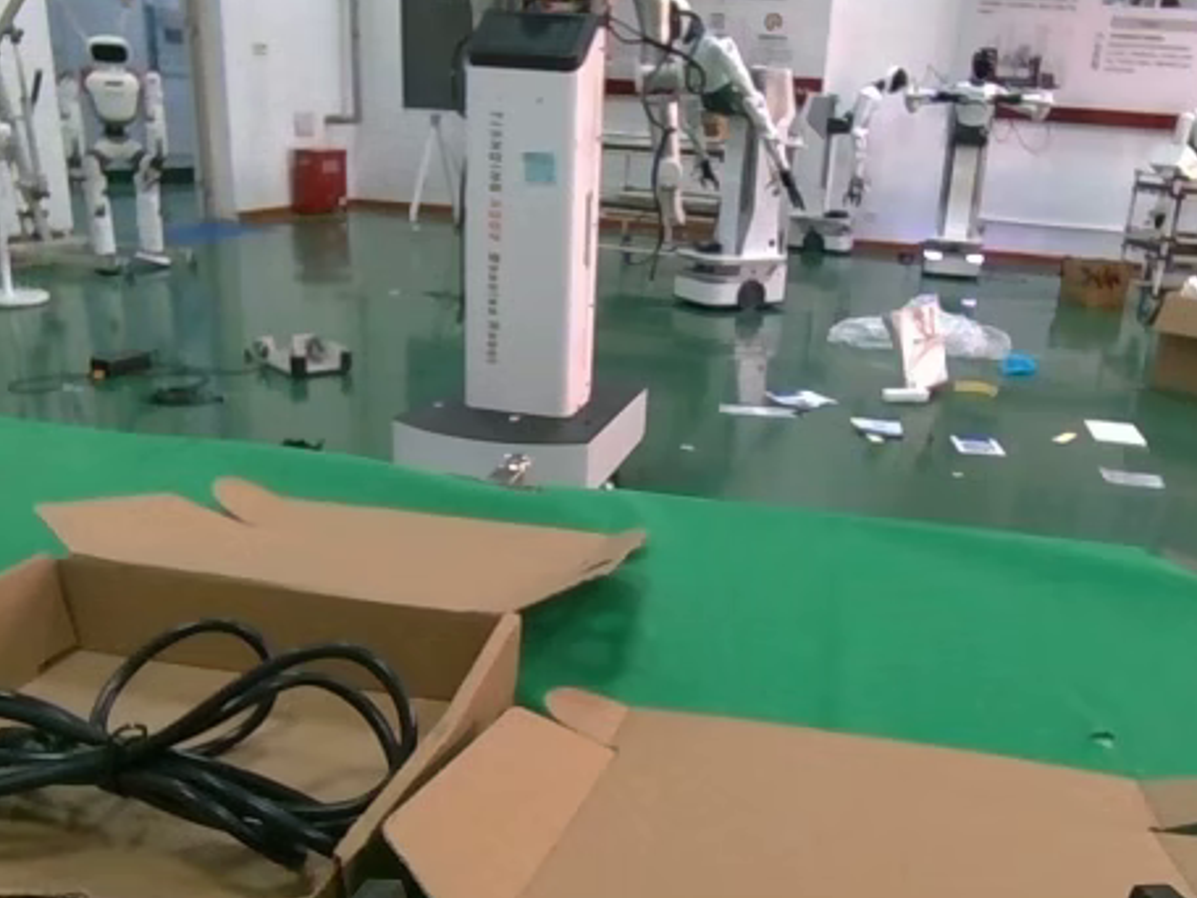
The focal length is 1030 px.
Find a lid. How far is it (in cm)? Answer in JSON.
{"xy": [290, 534], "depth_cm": 67.5}
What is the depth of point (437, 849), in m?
0.32
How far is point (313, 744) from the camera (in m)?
0.47
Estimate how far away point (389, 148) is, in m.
7.01
